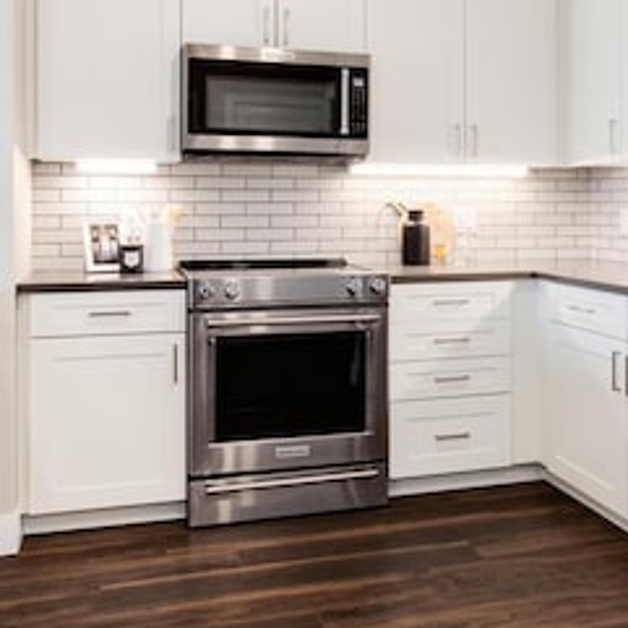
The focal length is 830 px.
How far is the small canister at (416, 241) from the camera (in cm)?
384.6
